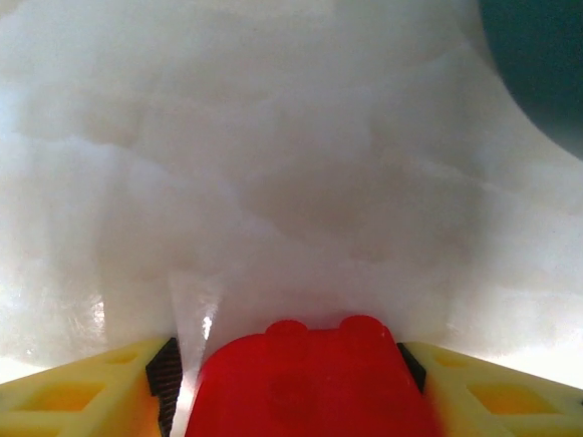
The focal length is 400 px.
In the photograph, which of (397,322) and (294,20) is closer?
(294,20)

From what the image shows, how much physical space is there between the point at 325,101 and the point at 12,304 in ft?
0.27

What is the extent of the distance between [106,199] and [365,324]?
0.204ft

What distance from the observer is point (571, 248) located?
9.1 cm

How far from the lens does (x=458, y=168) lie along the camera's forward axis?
0.08 metres

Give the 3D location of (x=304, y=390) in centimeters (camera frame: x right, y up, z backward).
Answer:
(0.2, -3.1, -7.2)

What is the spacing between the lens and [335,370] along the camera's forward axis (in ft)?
0.25

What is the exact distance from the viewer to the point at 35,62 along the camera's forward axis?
72mm

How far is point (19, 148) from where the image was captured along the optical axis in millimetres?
77

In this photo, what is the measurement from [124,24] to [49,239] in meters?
0.05

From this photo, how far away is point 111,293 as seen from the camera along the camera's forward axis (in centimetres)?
8.8

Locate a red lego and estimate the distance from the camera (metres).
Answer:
[310, 388], 0.072 metres

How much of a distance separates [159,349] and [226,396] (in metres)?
0.02

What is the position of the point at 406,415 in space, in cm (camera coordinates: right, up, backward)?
(2.0, -3.4, -6.8)

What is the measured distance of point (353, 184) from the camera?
83mm

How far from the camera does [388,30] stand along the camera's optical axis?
2.91 inches
